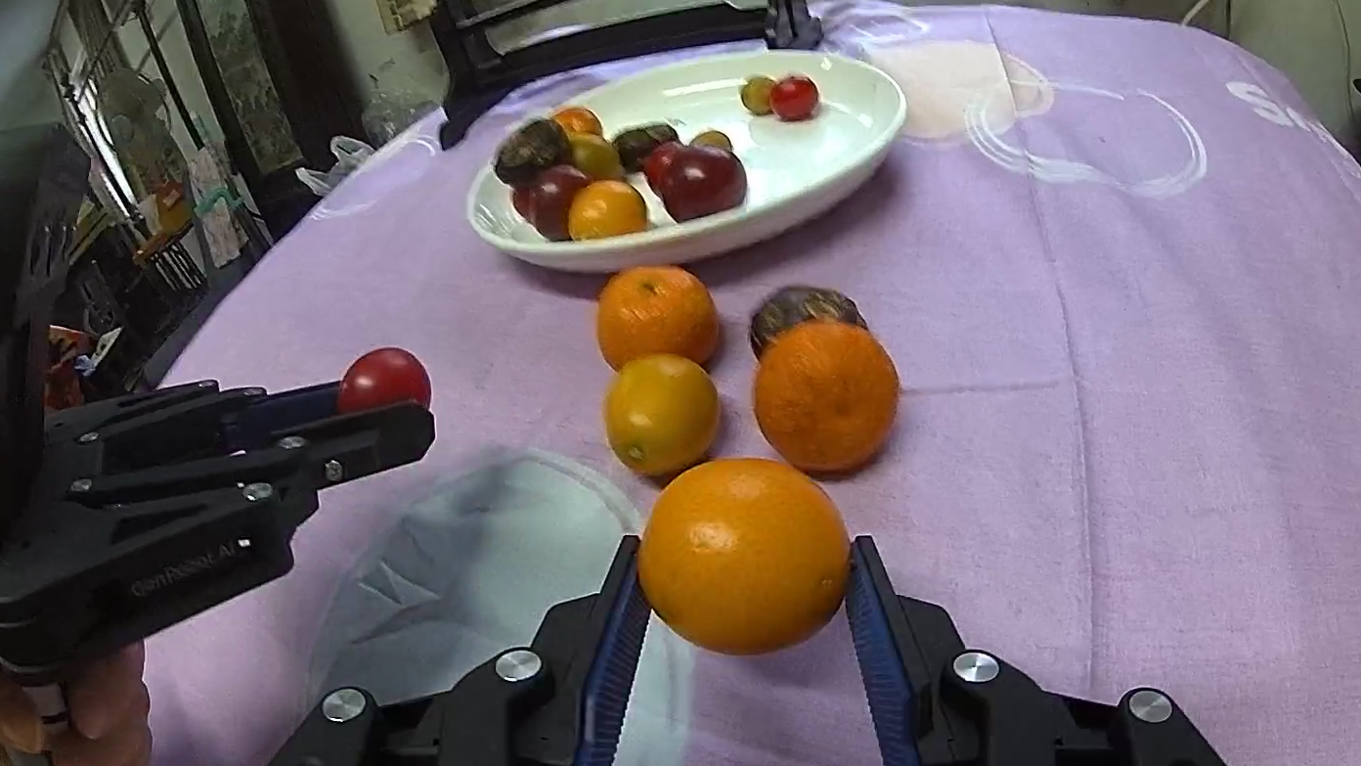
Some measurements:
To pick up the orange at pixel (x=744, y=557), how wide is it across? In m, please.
0.039 metres

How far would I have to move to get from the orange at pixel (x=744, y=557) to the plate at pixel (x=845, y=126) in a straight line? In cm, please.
30.1 centimetres

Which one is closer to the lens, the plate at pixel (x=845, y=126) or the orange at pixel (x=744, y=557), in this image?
The orange

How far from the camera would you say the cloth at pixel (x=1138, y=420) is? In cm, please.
16.9 centimetres

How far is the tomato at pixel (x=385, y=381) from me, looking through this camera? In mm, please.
153 millimetres

